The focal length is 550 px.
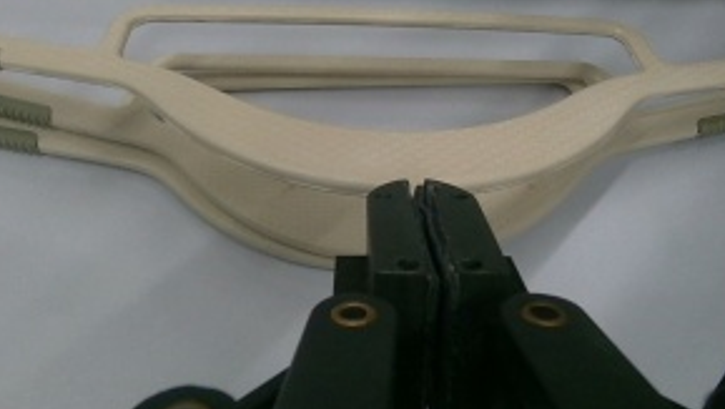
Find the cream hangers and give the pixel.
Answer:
[357, 151]

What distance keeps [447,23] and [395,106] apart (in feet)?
0.13

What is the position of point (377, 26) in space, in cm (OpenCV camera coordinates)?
(0.5, -6.5, 19.7)

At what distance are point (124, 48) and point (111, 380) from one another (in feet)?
0.36

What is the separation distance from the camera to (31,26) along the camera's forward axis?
0.616ft

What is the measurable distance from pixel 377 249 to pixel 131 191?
0.354 ft

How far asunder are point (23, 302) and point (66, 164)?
0.141ft

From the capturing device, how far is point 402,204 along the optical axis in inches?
3.71

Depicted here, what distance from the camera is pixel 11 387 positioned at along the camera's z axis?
13.7cm

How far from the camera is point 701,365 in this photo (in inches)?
5.92

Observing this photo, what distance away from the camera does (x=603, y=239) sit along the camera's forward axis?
0.542ft

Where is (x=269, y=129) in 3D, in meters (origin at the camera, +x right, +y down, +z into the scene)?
(-0.018, -0.015, 0.106)

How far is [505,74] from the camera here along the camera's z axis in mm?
186

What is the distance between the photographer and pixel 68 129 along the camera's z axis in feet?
0.54

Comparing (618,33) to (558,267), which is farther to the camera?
(618,33)

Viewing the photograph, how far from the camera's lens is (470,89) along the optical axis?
18.7 centimetres

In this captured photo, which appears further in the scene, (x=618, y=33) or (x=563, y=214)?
(x=618, y=33)

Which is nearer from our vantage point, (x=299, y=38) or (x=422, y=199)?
(x=422, y=199)
